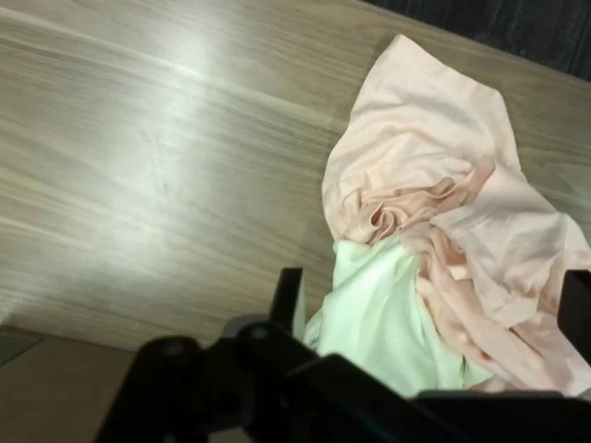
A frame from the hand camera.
- the green towel at [380, 321] z distance from camera: 0.40 metres
- the peach shirt at [432, 131] z distance from camera: 0.42 metres
- the spot at [551, 149] z distance from camera: 0.43 metres
- the spot at [402, 65] z distance from camera: 0.43 metres
